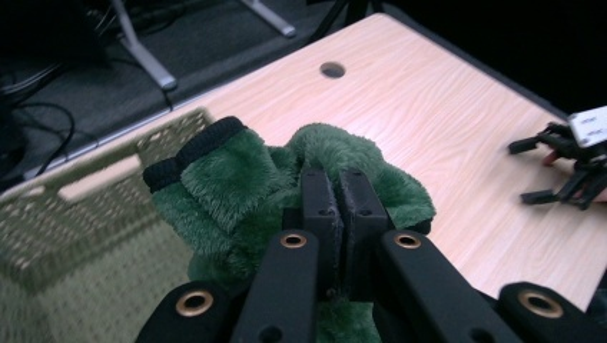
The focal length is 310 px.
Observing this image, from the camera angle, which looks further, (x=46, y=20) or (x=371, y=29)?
(x=46, y=20)

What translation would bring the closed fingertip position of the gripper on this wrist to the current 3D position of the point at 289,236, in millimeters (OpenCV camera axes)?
(-13, 8, -41)

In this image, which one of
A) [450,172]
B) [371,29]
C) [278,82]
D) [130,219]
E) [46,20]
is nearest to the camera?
[130,219]

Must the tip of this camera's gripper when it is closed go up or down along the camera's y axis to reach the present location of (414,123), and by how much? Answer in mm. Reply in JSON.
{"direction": "up", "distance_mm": 91}

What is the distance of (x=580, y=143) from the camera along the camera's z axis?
39.2 centimetres

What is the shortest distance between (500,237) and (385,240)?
0.45m

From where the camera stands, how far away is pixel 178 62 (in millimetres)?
1543

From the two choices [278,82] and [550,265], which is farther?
[278,82]

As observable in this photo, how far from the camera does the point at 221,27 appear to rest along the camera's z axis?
5.679 feet

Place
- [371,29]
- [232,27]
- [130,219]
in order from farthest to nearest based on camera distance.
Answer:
1. [232,27]
2. [371,29]
3. [130,219]

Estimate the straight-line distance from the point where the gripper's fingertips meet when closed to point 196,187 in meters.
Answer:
0.06

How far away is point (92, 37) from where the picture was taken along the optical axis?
3.979ft

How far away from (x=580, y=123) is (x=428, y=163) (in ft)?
0.63

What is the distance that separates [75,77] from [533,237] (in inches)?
70.06

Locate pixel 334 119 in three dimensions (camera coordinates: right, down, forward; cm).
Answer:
(5.2, -8.9, 53.0)

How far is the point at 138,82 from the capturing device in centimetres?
144.0

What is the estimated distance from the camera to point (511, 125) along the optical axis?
0.56 meters

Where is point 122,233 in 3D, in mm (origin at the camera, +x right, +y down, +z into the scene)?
(-223, 76, 380)

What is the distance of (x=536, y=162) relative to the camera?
516 millimetres

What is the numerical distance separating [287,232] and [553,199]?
0.50 metres

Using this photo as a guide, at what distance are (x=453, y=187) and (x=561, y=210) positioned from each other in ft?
0.55

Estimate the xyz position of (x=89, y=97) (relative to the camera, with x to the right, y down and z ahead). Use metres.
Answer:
(-0.947, -0.327, 1.363)

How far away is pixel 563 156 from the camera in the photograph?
0.48m

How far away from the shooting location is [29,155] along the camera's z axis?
3.882 feet

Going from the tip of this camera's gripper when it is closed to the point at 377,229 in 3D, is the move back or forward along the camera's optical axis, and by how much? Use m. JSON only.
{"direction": "back", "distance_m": 0.033}

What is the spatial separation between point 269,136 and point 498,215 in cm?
36.3
